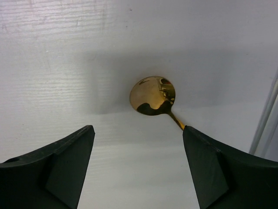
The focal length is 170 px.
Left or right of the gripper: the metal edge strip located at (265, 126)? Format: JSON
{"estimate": "right"}
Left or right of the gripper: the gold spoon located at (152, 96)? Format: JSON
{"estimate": "right"}
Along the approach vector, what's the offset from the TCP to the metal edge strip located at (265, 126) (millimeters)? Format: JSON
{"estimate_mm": 28}
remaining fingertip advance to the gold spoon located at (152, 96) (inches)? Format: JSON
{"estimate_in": 1}
